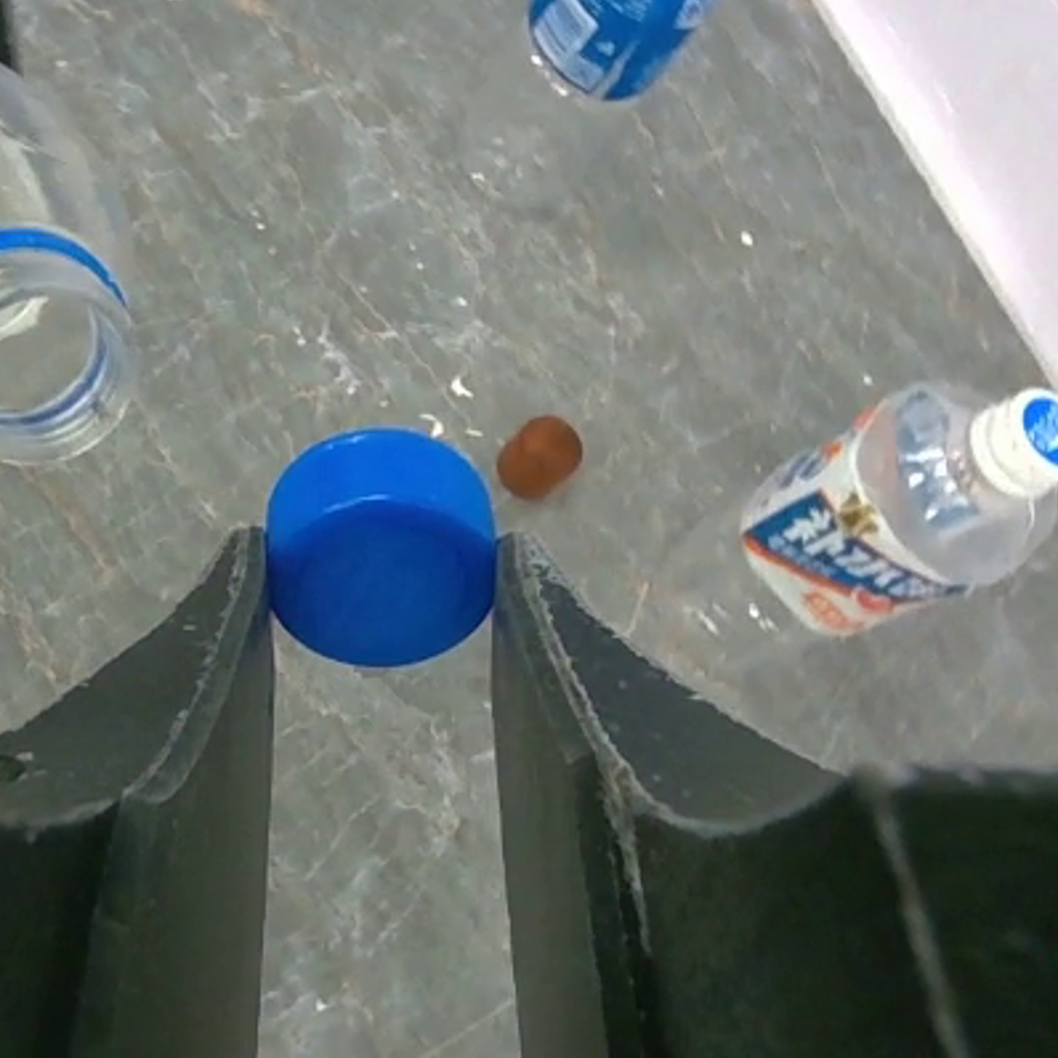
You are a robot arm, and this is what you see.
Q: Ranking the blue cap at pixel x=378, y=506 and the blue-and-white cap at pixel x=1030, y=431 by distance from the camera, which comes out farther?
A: The blue-and-white cap
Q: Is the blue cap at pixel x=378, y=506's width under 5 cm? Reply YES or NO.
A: YES
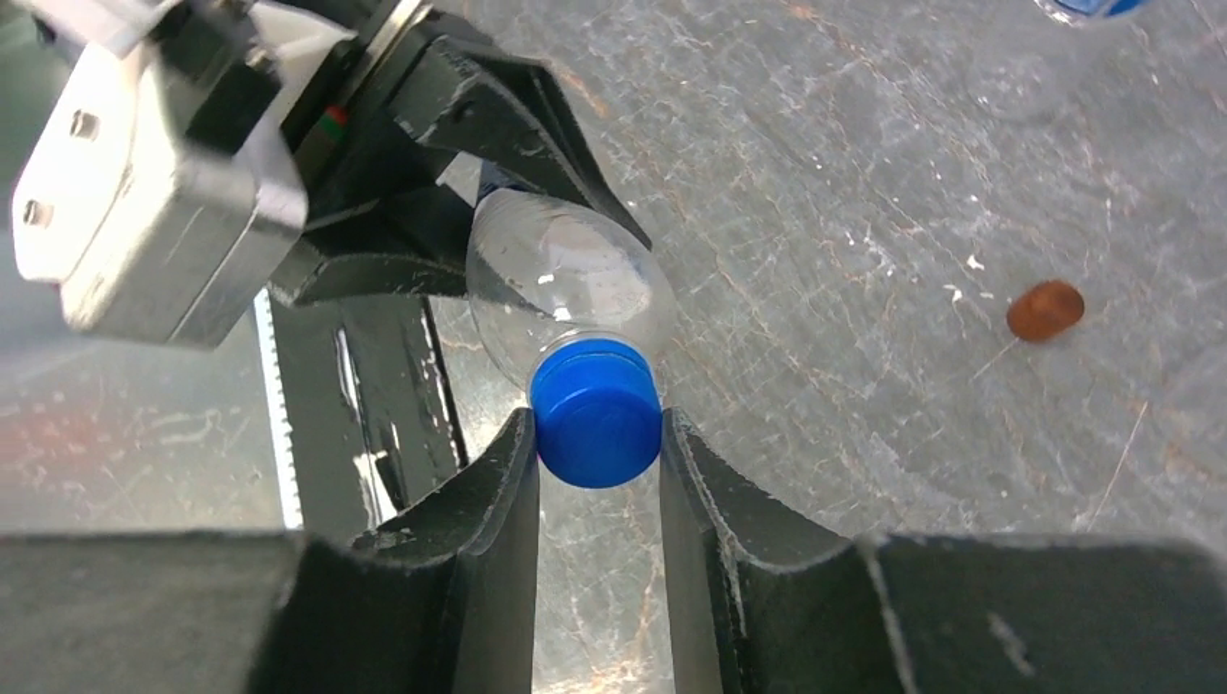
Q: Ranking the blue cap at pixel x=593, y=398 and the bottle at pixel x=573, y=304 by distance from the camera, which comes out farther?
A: The bottle
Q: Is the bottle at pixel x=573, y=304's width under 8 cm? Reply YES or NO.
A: YES
